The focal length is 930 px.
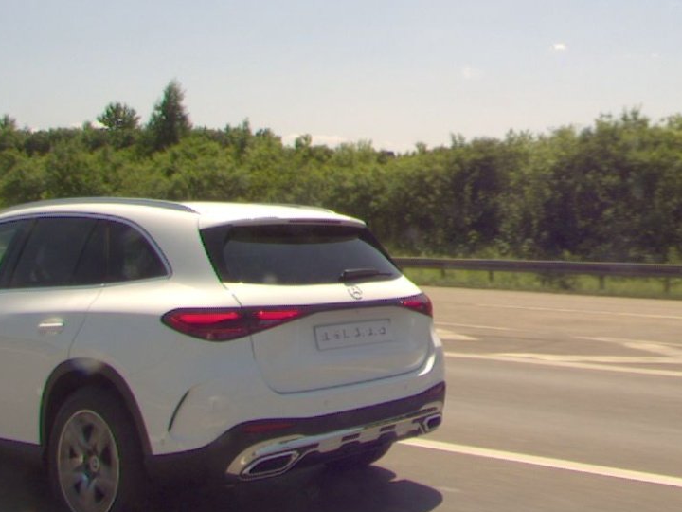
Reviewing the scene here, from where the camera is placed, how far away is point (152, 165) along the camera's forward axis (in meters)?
58.9

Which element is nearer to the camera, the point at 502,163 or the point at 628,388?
the point at 628,388

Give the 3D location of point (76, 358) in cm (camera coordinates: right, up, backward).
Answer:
(-124, -48, -498)

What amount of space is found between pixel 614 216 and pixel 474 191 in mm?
7983

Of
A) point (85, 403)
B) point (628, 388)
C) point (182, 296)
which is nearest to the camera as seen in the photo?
point (182, 296)

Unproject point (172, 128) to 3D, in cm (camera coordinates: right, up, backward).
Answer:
(-1082, 830, -6638)

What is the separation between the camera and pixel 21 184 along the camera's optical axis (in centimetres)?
7703

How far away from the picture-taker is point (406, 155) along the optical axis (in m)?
43.7

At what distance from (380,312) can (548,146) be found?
29571 millimetres

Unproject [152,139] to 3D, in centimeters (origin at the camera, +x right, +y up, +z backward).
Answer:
(-1205, 746, -6624)

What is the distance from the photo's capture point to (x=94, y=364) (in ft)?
16.0

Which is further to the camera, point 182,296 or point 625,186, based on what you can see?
point 625,186

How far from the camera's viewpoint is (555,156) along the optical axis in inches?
1167

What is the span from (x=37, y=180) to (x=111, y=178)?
965 centimetres

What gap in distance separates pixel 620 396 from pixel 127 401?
5.00 metres

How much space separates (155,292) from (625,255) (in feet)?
79.6

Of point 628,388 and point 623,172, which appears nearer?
point 628,388

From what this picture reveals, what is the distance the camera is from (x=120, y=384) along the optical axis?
4.74 metres

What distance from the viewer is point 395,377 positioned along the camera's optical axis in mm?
3741

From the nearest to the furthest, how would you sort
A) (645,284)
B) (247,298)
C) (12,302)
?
(247,298) < (12,302) < (645,284)

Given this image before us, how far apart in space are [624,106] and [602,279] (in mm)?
6271

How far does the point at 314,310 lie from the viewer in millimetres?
4001

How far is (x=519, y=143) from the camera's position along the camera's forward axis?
1434 inches
